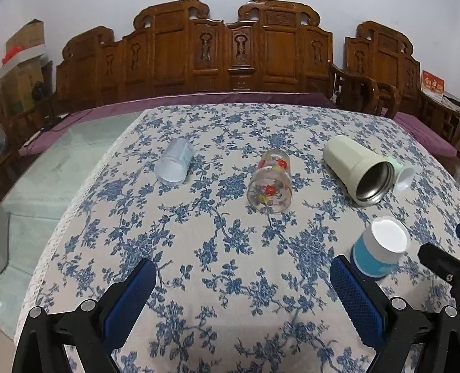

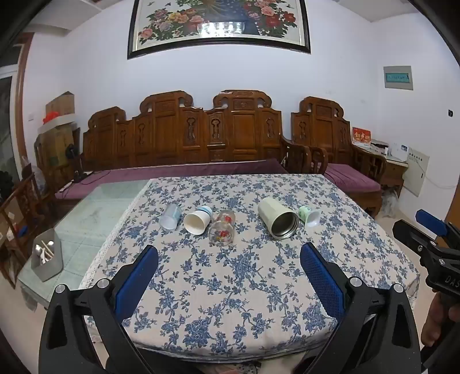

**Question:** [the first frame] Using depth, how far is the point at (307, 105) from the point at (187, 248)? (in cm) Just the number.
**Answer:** 104.2

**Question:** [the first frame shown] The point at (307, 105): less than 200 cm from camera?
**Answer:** Yes

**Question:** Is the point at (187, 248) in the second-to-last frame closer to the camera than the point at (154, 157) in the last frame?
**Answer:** Yes

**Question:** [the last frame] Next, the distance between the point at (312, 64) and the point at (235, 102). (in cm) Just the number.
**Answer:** 92.4

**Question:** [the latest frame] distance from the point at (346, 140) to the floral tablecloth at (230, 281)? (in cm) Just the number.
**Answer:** 182.8

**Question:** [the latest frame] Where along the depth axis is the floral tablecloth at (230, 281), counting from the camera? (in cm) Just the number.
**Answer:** 36.2

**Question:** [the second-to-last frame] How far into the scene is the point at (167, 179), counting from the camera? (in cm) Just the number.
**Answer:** 38.4

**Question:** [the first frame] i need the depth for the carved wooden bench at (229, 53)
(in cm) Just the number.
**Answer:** 117.7

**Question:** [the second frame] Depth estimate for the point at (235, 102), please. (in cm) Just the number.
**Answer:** 140.9

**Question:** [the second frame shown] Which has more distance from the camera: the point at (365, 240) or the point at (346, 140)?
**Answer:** point at (346, 140)

